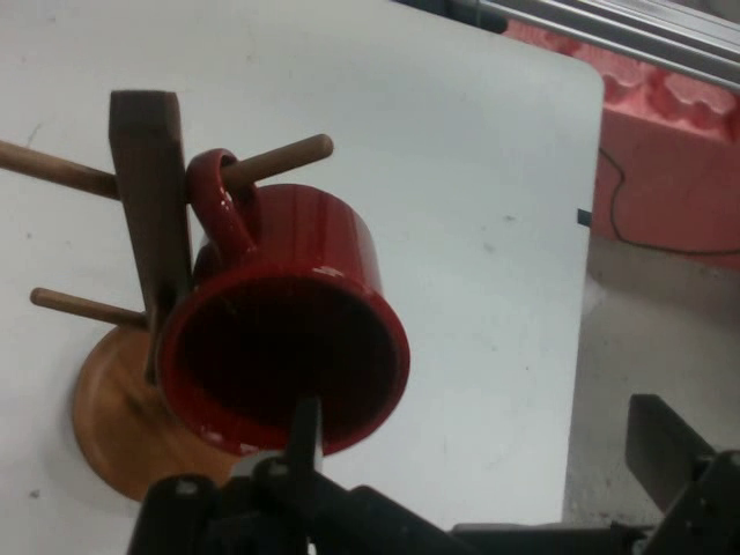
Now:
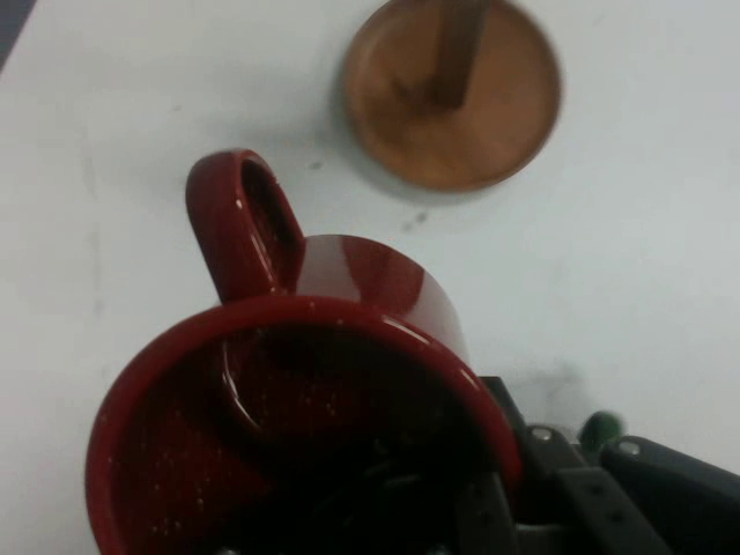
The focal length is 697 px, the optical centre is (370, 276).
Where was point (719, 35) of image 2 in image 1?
[423, 343]
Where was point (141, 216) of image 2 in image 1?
out of view
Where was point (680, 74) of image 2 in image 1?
hidden
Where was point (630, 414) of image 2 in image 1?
out of view
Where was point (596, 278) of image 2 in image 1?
out of view
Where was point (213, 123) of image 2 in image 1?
out of view
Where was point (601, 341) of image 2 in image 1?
out of view
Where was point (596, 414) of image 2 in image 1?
out of view
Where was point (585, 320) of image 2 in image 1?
out of view
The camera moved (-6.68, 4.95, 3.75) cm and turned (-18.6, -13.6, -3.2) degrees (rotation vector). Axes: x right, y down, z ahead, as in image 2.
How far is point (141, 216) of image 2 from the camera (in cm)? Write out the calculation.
Match in image 1: out of view, so can't triangulate
Depth by eye ≈ 48.0 cm
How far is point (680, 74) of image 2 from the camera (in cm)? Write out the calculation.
Match in image 1: hidden, so can't triangulate
Depth by eye ≈ 48.8 cm
